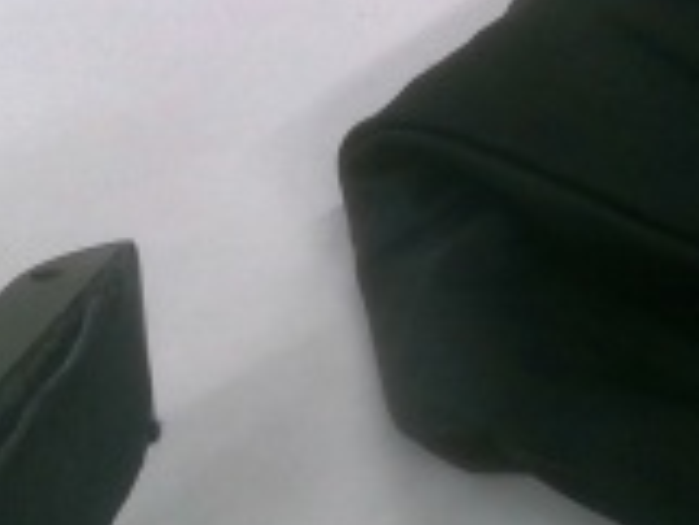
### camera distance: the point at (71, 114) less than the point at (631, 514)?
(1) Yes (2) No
2

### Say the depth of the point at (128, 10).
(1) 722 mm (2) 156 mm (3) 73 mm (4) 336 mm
2

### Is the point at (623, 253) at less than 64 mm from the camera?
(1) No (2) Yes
1

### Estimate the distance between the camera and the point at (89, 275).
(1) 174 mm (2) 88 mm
2

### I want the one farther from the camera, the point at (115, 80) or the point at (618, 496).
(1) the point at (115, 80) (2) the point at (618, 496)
1

